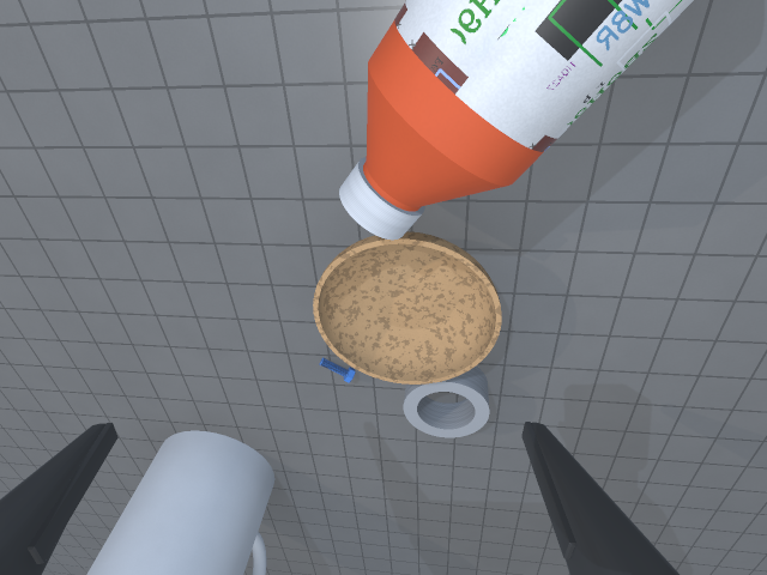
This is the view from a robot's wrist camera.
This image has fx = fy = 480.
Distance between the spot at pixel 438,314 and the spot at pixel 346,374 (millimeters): 70
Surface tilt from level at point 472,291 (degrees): 35
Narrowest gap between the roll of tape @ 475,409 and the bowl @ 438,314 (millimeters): 7
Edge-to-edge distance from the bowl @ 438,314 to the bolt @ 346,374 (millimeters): 30
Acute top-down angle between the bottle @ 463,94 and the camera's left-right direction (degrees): 55
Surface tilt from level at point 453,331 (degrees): 35
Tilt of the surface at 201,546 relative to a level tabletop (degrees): 90
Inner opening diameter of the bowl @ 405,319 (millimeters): 82
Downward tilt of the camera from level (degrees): 53
